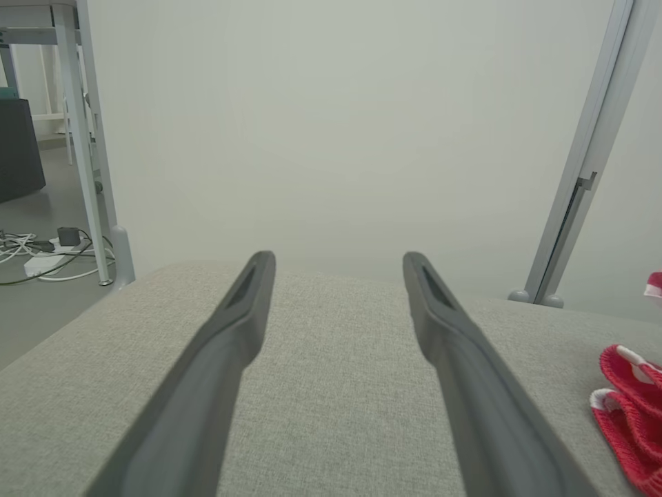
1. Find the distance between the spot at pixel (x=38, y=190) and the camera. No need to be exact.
72 in
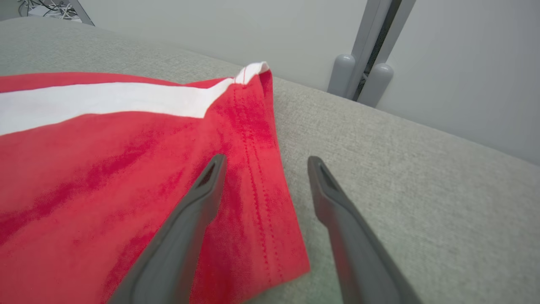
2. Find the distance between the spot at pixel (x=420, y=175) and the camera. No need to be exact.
6 in
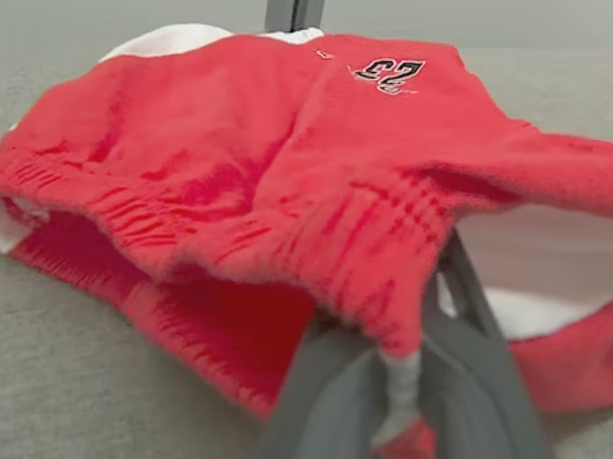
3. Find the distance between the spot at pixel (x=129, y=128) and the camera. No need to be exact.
10 in
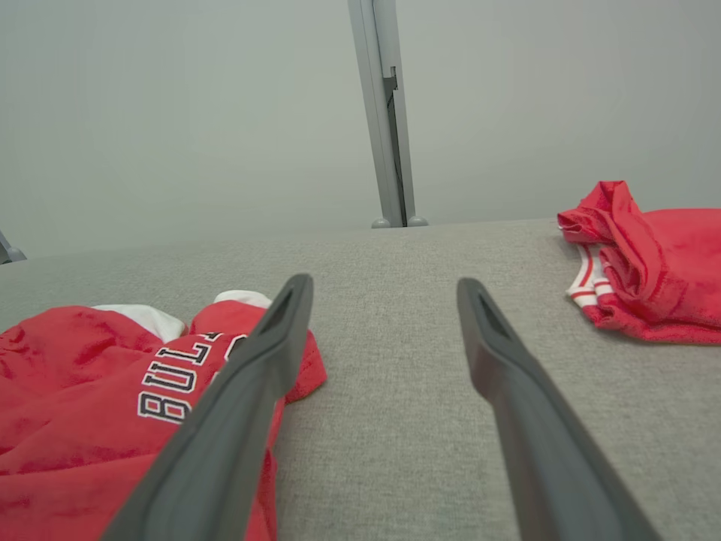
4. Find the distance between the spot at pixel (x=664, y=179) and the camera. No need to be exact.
23 in
